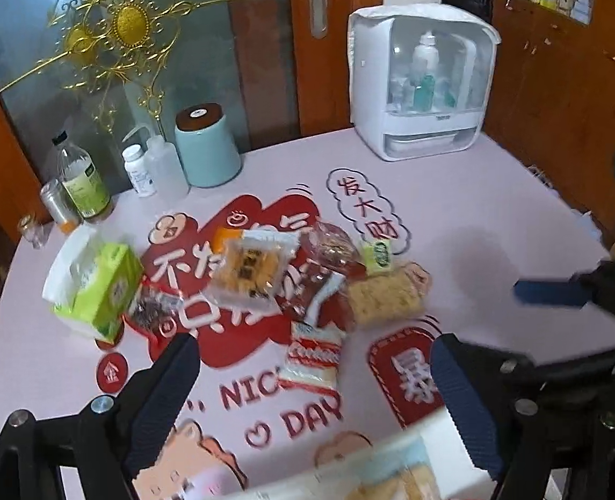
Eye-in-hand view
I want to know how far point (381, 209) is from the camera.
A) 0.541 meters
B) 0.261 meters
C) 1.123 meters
A) 0.541 meters
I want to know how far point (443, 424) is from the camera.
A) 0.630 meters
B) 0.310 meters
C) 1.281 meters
B) 0.310 meters
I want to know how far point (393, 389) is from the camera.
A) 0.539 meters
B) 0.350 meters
B) 0.350 meters
